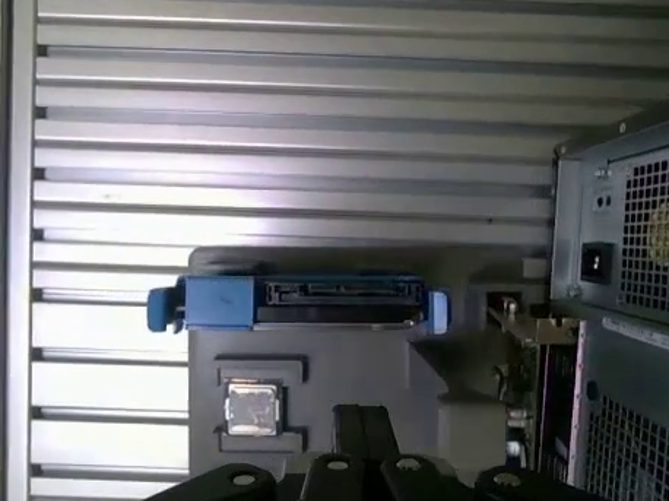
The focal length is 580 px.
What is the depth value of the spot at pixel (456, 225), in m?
Approximately 0.380 m.

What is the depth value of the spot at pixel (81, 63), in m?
Approximately 0.371 m.

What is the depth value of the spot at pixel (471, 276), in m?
Approximately 0.379 m.

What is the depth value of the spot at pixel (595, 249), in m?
Approximately 0.342 m.

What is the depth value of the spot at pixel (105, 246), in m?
Approximately 0.374 m.

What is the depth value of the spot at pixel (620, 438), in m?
Approximately 0.285 m.

